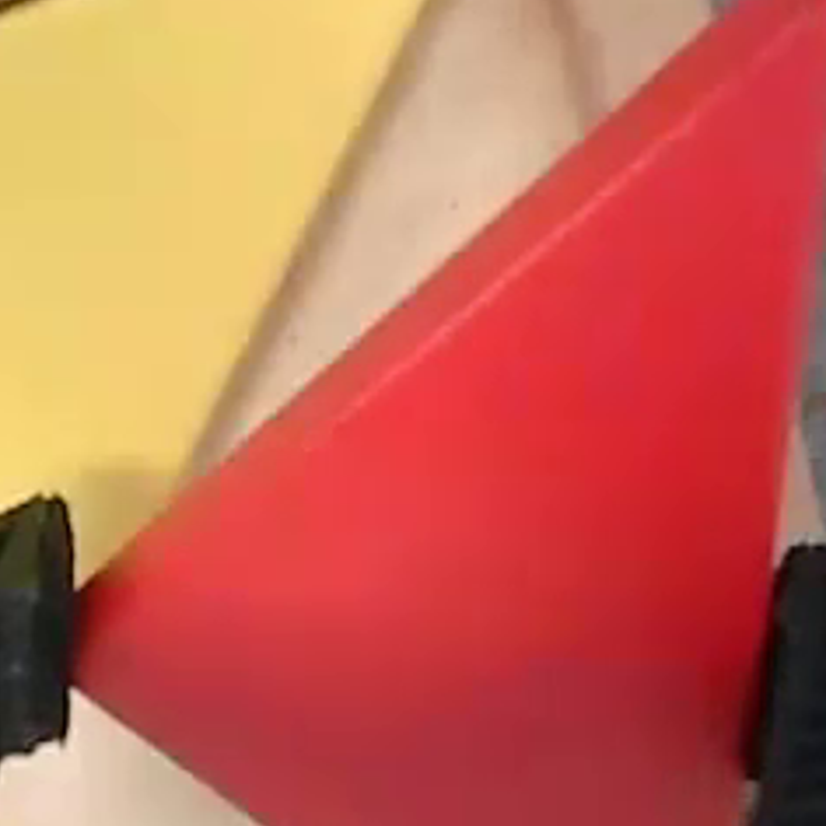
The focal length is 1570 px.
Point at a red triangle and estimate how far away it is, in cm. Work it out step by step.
Position in the image: (446, 624)
Opposite edges: (230, 461), (770, 536)
Apparent size = √((770 - 230)² + (536 - 461)²) = 545 px
Physical size ≈ 3.7 cm
Depth = focal length × physical size / apparent size = 1570 × 3.7 / 545 = 10.7 cm
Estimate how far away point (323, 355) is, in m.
0.133
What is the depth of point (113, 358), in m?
0.129
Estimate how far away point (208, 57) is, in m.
0.118
